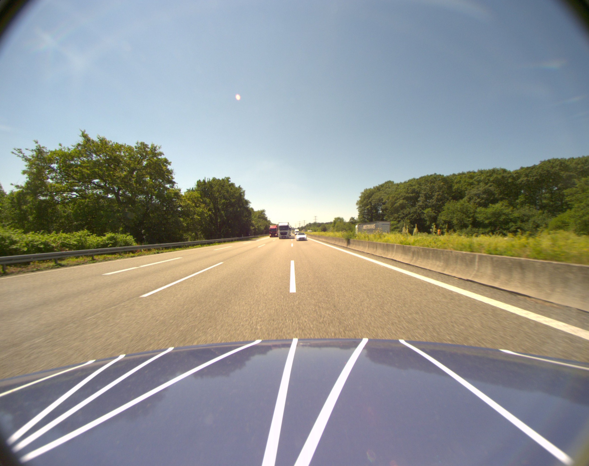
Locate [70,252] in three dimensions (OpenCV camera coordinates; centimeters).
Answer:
(-1494, 116, 1374)

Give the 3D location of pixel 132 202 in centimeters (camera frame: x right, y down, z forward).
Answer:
(-1966, -394, 2489)

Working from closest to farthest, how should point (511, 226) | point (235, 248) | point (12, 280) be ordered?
point (12, 280) < point (235, 248) < point (511, 226)

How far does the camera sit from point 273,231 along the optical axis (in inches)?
2706

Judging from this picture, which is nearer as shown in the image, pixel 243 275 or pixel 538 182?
pixel 243 275

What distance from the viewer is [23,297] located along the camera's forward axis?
590 cm

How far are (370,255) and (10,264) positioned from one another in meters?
17.4

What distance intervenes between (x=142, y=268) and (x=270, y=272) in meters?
7.12

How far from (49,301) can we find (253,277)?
5464 mm

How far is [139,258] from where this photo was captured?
49.6ft

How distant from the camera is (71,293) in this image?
245 inches

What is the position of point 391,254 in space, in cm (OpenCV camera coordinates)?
(485, 96, 1046)

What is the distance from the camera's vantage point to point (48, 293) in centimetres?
634

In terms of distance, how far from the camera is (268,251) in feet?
60.4

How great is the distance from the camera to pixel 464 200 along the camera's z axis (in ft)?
212

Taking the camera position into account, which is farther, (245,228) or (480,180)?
(480,180)

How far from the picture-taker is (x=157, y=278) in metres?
8.06

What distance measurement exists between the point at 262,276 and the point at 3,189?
36.7 meters

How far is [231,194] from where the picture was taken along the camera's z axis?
47186 mm

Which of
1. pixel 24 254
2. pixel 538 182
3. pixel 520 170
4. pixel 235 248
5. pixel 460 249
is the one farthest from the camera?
pixel 520 170

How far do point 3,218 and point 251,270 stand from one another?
3103 cm

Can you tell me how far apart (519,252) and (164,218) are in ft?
100

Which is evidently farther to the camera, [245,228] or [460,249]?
[245,228]
